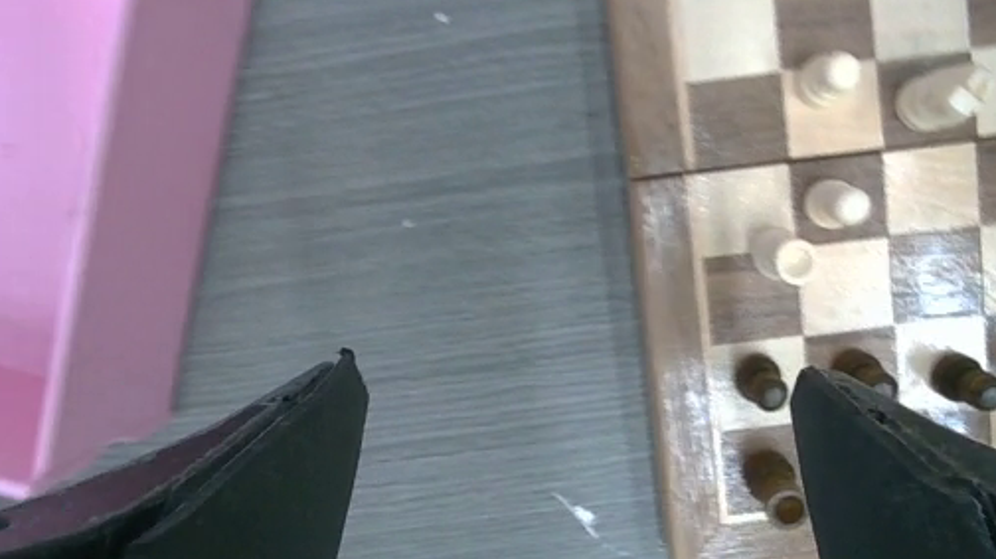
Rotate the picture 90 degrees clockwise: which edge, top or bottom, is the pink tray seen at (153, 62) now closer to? top
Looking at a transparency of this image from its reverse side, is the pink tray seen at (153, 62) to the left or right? right
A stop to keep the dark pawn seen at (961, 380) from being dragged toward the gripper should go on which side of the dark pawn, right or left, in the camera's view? left
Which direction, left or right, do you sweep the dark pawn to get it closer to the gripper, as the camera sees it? left
